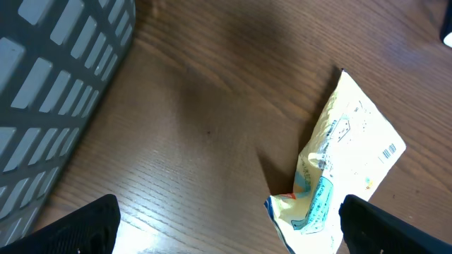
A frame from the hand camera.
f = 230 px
1. What's the forward offset of the small barcode located at <390, 151> from the fingertips along the tool axis? Use a full sentence.
Moving straight along its axis, the tool tip reaches the level of the small barcode located at <390, 151> after 6.2 inches.
2. Tell me which way, left or right, the TCP should go for the small barcode located at <390, 151>. Use a full sentence.
Relative to the end effector, the small barcode located at <390, 151> falls on the right.
